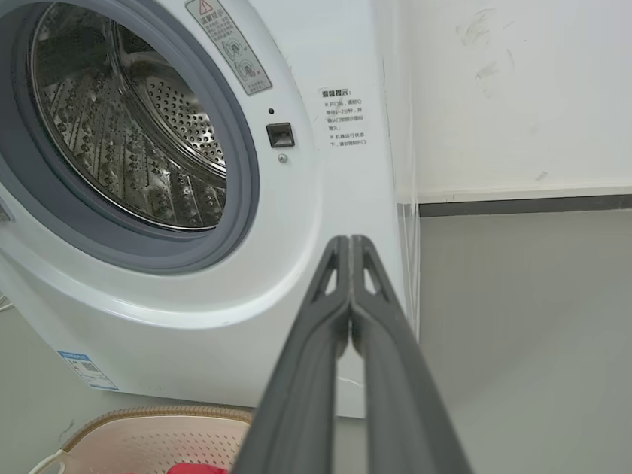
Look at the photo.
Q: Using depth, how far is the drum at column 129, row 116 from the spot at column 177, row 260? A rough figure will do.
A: approx 47 cm
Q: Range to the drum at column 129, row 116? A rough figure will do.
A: I'd estimate 78 cm.
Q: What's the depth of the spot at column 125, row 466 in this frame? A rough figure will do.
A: Depth: 56 cm.
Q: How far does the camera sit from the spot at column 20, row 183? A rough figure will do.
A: Roughly 46 cm from the viewpoint.
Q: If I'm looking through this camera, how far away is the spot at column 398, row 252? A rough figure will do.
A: It's about 36 cm away.
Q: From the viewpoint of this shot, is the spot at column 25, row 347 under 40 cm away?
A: no
